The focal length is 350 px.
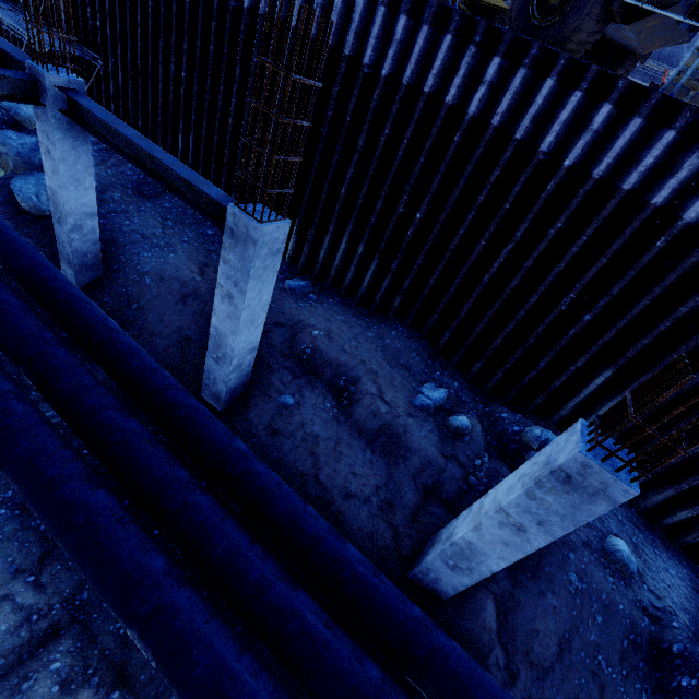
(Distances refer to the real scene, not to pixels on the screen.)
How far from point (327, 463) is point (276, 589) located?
2.54 m

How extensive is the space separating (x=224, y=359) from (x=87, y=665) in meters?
4.29

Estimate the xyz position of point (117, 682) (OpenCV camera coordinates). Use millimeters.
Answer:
(-2970, 4256, 4473)

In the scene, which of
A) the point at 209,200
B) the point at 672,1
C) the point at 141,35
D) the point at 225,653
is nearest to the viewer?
the point at 225,653

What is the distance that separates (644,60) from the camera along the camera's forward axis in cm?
838

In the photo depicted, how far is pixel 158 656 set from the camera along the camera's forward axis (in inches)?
137

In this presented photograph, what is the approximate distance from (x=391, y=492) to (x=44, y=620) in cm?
522

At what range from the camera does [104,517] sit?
403cm

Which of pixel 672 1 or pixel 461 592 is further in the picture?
pixel 672 1

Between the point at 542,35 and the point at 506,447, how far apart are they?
8502 millimetres

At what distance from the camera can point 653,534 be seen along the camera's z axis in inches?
293

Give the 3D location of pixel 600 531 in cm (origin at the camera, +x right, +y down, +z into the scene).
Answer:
(474, 344, 661)

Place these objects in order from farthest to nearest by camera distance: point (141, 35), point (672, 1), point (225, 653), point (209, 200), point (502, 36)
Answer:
1. point (141, 35)
2. point (672, 1)
3. point (502, 36)
4. point (209, 200)
5. point (225, 653)

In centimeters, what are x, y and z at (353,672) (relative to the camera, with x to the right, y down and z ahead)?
(4, 352, 381)

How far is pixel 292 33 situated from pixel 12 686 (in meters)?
11.7

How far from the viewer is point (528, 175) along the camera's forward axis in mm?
6434

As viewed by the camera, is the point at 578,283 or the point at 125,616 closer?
the point at 125,616

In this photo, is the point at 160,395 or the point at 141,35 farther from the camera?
the point at 141,35

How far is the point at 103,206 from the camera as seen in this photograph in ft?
32.2

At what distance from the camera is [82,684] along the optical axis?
13.6ft

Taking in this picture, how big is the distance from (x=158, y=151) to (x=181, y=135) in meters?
6.62

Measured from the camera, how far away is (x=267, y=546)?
574cm

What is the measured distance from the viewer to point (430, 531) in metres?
6.01
